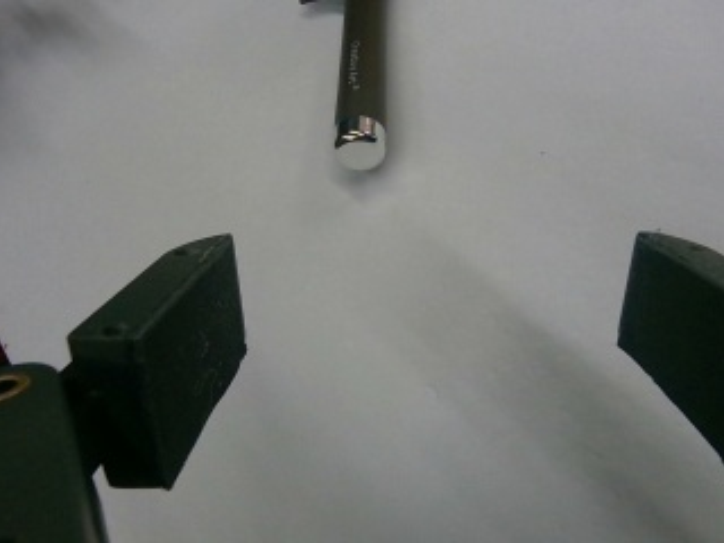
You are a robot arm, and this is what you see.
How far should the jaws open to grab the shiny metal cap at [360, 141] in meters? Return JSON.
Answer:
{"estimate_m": 0.017}
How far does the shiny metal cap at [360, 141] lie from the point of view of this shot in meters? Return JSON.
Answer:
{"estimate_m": 0.167}
